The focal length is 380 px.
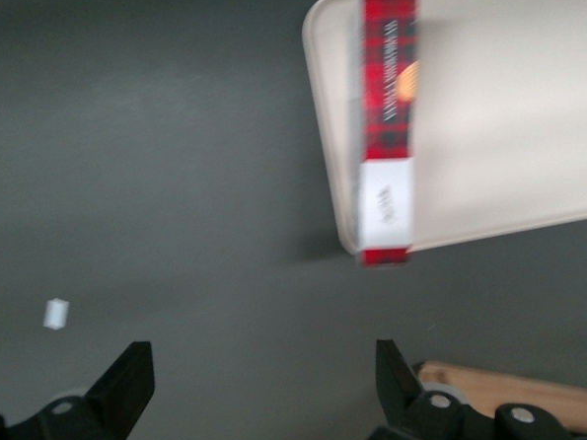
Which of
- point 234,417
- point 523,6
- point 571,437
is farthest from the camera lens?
point 234,417

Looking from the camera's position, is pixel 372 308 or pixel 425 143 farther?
pixel 372 308

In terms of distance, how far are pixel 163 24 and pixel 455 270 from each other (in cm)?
40.6

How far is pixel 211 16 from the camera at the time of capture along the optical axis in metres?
0.368

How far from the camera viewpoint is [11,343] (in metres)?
0.470

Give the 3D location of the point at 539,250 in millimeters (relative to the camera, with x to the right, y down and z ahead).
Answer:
(277, 34, 431)

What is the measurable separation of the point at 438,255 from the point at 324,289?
0.445ft

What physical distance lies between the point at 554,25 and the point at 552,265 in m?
0.253

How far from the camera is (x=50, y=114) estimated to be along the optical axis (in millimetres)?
395

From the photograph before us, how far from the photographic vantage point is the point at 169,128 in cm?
39.8

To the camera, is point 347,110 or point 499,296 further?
point 499,296

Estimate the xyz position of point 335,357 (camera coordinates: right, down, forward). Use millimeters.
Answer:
(52, 170, 472)

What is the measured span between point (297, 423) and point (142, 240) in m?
0.309

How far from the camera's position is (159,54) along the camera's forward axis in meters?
0.378

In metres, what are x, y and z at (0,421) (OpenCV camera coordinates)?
(-0.076, 0.052, 0.098)

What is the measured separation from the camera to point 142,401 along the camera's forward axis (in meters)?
0.137

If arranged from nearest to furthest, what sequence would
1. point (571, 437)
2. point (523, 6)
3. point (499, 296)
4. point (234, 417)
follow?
point (571, 437)
point (523, 6)
point (499, 296)
point (234, 417)

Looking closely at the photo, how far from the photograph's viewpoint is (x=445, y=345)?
466mm

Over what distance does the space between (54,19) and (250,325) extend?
381 millimetres

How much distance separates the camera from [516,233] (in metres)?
0.426

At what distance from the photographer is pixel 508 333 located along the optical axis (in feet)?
1.512

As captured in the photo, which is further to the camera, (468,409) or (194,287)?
(194,287)

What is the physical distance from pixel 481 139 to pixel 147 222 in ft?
1.214
